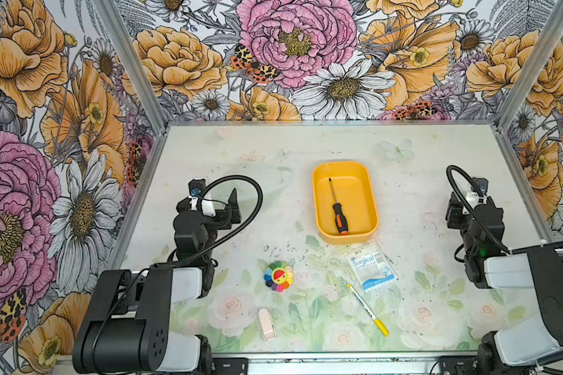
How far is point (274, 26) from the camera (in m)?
1.007
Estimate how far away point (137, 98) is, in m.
1.132
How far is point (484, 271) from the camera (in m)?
0.698
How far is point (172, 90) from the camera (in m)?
1.173
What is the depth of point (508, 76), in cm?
114.6
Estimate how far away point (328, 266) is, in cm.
91.6
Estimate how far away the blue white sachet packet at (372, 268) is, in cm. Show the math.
Edge pixels: (363, 249), (381, 286)
Actual size ≈ 9.8 cm
Apparent size = √((381 - 363)² + (286 - 249)²) = 41 px
Focal length ≈ 360 px
Depth = focal length × actual size / apparent size = 360 × 9.8 / 41 = 86.0 cm
